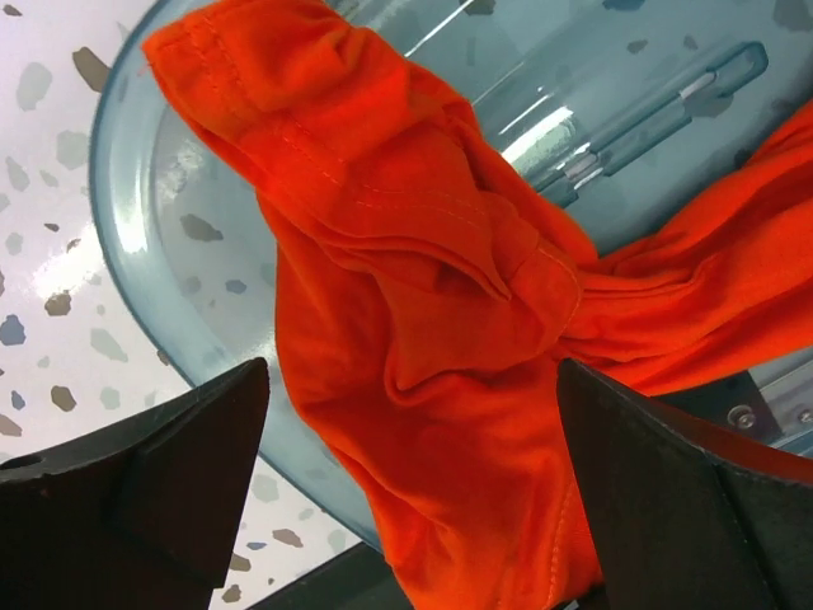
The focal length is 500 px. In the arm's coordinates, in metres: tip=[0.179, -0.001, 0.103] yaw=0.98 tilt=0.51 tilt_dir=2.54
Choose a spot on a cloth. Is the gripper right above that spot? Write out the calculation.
Cloth: at (438, 289)
Spot straight below the gripper: (412, 333)
Error right in the picture ≈ 0.010 m
Error up in the picture ≈ 0.016 m
Picture right, in the arm's axes = (cos(yaw), sin(yaw)) = (cos(0.98), sin(0.98)) = (0.557, 0.830)
Picture up, in the arm's axes = (-sin(yaw), cos(yaw)) = (-0.830, 0.557)
Move = error right · picture right + error up · picture up = 0.010 · (0.557, 0.830) + 0.016 · (-0.830, 0.557) = (-0.008, 0.017) m
New position = tip + move = (0.179, -0.001) + (-0.008, 0.017) = (0.171, 0.016) m
Distance to move = √((-0.008)² + 0.017²) = 0.019 m
Lined up (within 0.02 m)? 0.019 < 0.02, so yes
